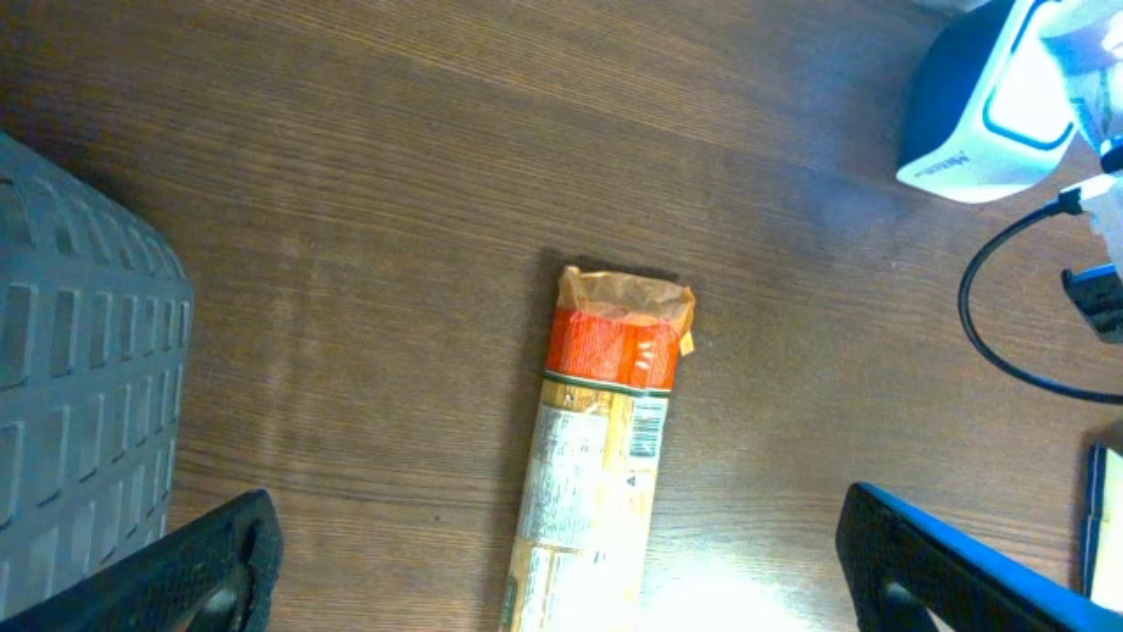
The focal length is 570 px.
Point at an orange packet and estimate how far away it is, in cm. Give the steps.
Position in the image: (597, 460)
Opposite edges: (531, 447), (656, 468)
Size in pixels = sqrt((656 - 531)^2 + (468 - 447)^2) = 127 px
True size: about 7.9 cm
Depth = focal length * true size / size in pixels = 570 * 7.9 / 127 = 35.5 cm
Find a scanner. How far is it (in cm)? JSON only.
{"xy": [992, 97], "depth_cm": 36.6}
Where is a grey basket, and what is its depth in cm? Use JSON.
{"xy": [79, 351], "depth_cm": 18.1}
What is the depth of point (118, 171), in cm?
31.4
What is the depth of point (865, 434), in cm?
43.0
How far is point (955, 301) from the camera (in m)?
0.45
